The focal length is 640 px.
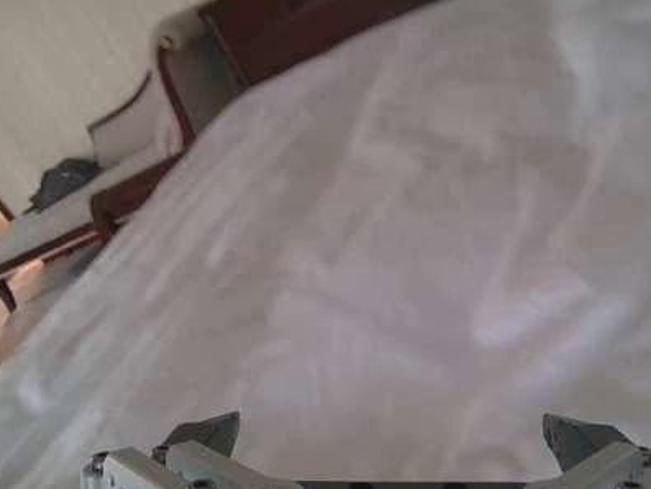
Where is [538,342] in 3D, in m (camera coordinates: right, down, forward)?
(0.116, 0.053, 0.341)

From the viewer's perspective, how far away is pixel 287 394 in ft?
1.383

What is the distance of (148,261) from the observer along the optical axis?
2.701 feet

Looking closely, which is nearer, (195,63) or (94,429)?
(94,429)

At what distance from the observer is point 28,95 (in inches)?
153.75

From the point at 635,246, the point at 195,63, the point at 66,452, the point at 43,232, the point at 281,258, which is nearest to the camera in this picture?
the point at 635,246

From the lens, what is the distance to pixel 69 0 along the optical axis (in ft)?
11.769

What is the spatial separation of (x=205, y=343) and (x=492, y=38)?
0.592 metres

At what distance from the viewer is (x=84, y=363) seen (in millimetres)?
623

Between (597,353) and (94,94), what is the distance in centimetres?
391.3

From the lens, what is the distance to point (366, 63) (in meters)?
1.165

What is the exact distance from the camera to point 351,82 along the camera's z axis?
3.526 feet

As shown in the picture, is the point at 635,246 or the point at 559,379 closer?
the point at 559,379

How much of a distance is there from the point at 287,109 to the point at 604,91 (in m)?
0.691

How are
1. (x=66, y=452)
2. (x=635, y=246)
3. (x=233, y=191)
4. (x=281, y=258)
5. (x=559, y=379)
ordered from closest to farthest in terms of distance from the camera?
(x=559, y=379)
(x=635, y=246)
(x=66, y=452)
(x=281, y=258)
(x=233, y=191)

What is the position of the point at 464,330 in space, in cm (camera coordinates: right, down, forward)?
(8.5, 5.2, 38.2)

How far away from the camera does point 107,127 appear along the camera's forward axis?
380.2cm

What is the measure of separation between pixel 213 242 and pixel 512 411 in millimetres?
473

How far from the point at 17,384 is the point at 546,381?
551 mm

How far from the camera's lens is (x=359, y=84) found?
103.6 cm

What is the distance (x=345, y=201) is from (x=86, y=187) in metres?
3.266

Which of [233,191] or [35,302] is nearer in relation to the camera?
[233,191]

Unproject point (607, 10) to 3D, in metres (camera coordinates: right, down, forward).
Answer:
(0.302, -0.250, 0.679)
